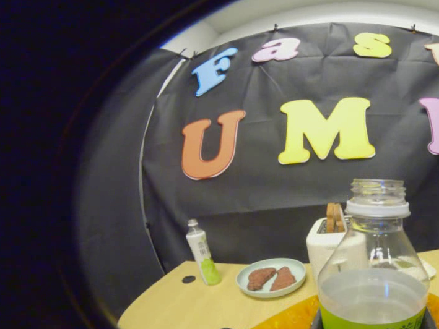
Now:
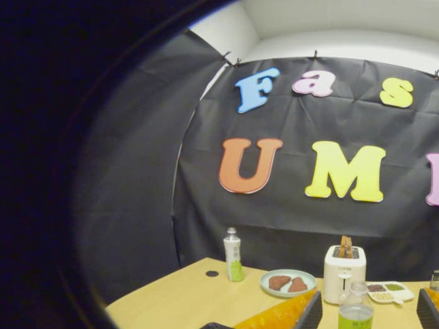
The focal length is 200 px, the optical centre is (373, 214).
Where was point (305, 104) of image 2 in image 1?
[268, 70]
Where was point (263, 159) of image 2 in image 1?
[226, 135]
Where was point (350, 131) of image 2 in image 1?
[324, 86]
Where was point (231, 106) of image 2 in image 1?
[189, 93]
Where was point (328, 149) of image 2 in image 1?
[300, 108]
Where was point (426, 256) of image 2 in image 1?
[436, 219]
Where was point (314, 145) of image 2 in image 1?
[283, 107]
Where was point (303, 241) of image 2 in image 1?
[286, 220]
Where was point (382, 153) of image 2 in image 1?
[366, 103]
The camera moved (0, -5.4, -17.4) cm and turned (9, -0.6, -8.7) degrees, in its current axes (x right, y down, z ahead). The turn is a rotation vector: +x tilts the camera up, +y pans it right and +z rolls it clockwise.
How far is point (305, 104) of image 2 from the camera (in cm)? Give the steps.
Match in image 1: (268, 70)
Lens distortion: too large to triangulate
Depth ≈ 82.4 cm
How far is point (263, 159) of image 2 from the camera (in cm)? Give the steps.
Match in image 1: (226, 135)
Lens distortion: too large to triangulate
Depth ≈ 77.7 cm
